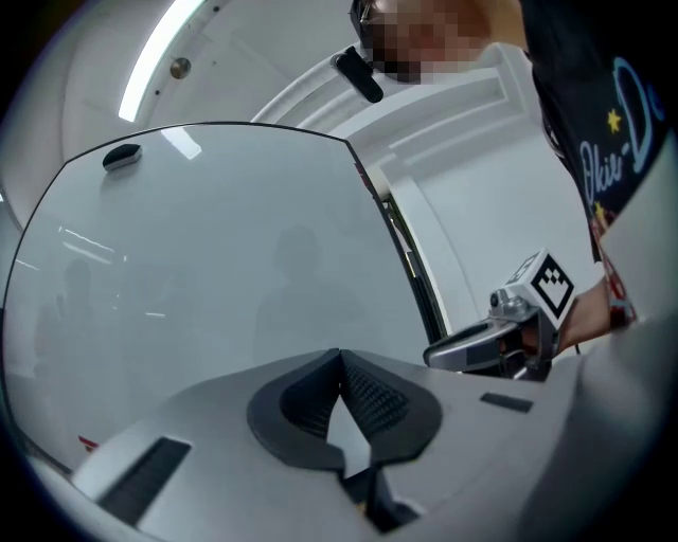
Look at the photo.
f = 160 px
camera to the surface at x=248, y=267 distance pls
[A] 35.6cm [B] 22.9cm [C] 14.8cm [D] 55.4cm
[B]
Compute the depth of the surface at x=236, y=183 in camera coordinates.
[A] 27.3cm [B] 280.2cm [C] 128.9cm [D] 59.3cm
[A]
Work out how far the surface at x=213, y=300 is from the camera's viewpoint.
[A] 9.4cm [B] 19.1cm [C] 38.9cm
[B]
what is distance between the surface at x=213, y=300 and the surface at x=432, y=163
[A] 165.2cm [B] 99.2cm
[B]
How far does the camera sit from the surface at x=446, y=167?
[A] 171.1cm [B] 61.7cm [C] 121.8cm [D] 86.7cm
[B]
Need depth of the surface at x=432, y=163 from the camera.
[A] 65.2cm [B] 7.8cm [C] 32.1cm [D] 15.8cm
[A]
